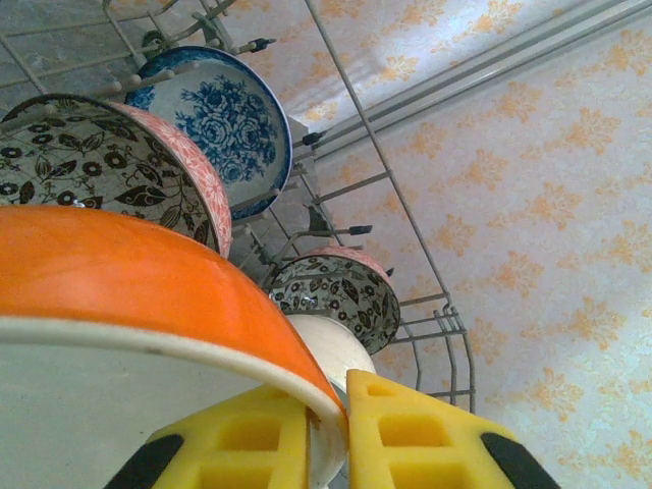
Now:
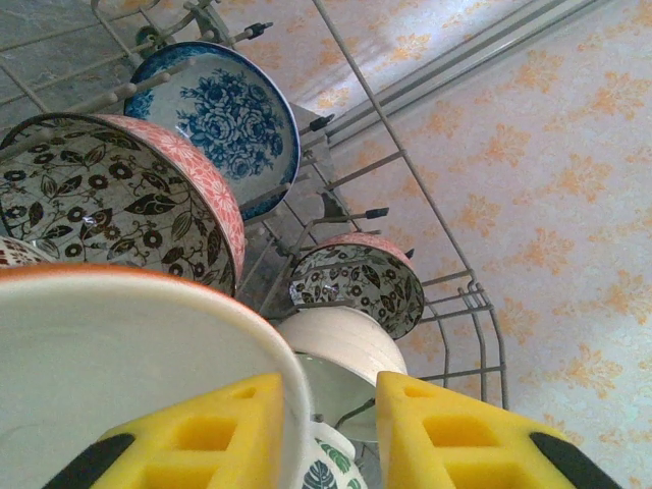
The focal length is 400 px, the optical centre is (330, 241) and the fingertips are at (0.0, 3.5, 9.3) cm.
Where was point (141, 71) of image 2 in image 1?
[145, 69]
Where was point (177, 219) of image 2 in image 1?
[166, 212]
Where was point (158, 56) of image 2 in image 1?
[163, 57]
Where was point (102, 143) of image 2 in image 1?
[101, 130]
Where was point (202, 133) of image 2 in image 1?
[197, 136]
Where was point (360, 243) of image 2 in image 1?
[341, 256]
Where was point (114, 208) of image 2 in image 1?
[105, 196]
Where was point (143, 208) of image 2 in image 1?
[133, 199]
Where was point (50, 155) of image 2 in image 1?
[49, 136]
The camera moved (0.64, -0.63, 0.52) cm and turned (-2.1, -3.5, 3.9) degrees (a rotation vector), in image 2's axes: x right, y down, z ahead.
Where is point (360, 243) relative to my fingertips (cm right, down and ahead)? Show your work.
Match in image 1: (341, 256)
Lens distortion: small
With the camera's turn undone = (341, 256) rotated by (2.1, 3.5, -3.9) degrees = (366, 240)
Parallax in x = 366 − 360 = 6 px, too small to triangulate
Depth by eye ≈ 33.8 cm
Right of the camera = (x − centre x) × depth ÷ focal length = (360 − 330) × 33.8 ÷ 400 = 2.5 cm
Down from the camera = (y − centre y) × depth ÷ focal length = (243 − 241) × 33.8 ÷ 400 = 0.2 cm
Offset = (right, down, depth) − fingertips = (2.5, 0.2, 33.8) − (0.0, 3.5, 9.3) = (2.5, -3.3, 24.5) cm
If I closed now, would that point be between the fingertips? no
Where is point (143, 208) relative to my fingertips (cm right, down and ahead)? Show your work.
Match in image 1: (133, 199)
Lens distortion: small
With the camera's turn undone = (133, 199) rotated by (2.1, 3.5, -3.9) degrees = (159, 198)
Parallax in x = 159 − 143 = 16 px
Pixels from centre = 159 − 330 = -171 px
Depth = (focal length × move right − pixels from centre × move ahead) ÷ parallax = (400 × 0.64 − (-171) × 0.52) ÷ 16 = (256 − (-88.92)) ÷ 16 = 344.92 ÷ 16 = 21.6 cm
Right of the camera = (x − centre x) × depth ÷ focal length = (143 − 330) × 21.6 ÷ 400 = -10.1 cm
Down from the camera = (y − centre y) × depth ÷ focal length = (208 − 241) × 21.6 ÷ 400 = -1.8 cm
Offset = (right, down, depth) − fingertips = (-10.1, -1.8, 21.6) − (0.0, 3.5, 9.3) = (-10.1, -5.3, 12.3) cm
If I closed now, would that point be between the fingertips? no
